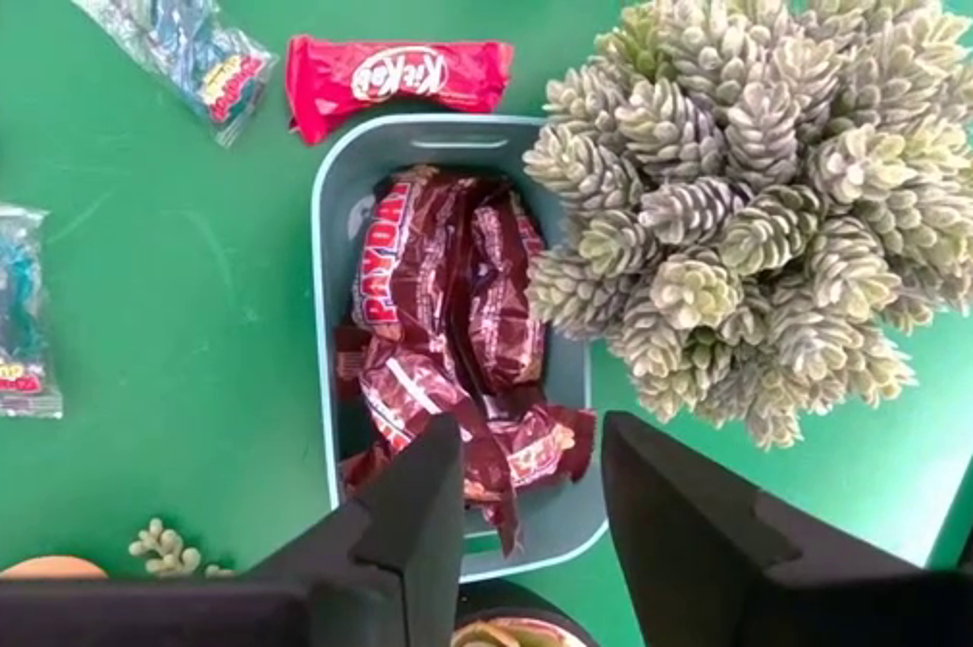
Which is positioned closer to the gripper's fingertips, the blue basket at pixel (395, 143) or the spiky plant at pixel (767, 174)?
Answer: spiky plant
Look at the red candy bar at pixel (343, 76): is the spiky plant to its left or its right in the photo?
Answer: right
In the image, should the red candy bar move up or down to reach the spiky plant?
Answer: down
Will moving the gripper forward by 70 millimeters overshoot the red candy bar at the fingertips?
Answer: no
